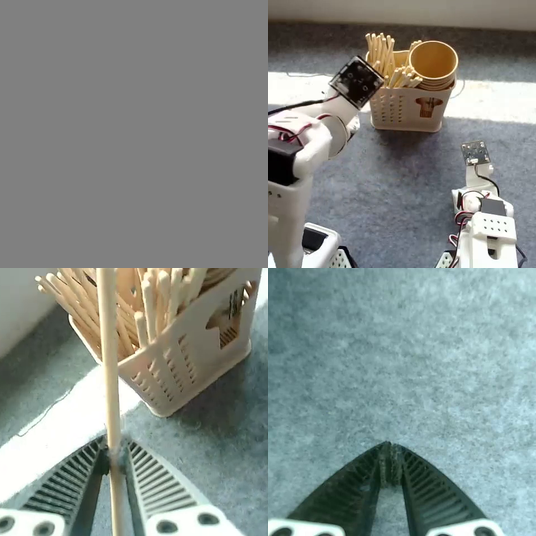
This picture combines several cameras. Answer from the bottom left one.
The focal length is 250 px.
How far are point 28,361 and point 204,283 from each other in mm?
350

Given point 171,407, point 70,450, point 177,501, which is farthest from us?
point 70,450

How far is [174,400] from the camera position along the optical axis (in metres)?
0.304

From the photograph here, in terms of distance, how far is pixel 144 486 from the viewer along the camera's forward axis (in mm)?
94

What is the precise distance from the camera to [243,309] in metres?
0.222

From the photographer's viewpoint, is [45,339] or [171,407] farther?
[45,339]

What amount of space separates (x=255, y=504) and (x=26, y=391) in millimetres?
358

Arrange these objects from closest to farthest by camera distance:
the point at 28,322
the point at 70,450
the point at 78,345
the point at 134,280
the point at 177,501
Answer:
the point at 177,501, the point at 134,280, the point at 70,450, the point at 78,345, the point at 28,322

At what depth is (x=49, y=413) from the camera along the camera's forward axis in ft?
1.267

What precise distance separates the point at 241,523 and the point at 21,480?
0.969 feet

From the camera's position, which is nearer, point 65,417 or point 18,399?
point 65,417

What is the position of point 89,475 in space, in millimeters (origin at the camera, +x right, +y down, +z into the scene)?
(-18, 29, 101)

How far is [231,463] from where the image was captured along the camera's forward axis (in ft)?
0.941

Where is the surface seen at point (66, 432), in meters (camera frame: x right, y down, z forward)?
(-0.099, 0.045, 0.367)

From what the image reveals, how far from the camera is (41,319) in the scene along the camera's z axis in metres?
0.448

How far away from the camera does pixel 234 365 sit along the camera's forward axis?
30.9 cm

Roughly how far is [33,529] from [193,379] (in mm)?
242

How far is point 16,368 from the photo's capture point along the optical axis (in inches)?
17.20

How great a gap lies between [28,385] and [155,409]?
0.229 meters

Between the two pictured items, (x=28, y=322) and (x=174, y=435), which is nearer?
(x=174, y=435)

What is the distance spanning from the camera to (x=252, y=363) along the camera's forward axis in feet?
1.005

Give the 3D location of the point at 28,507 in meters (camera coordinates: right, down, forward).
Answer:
(-0.034, 0.034, 0.081)

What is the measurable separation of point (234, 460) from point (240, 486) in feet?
0.089
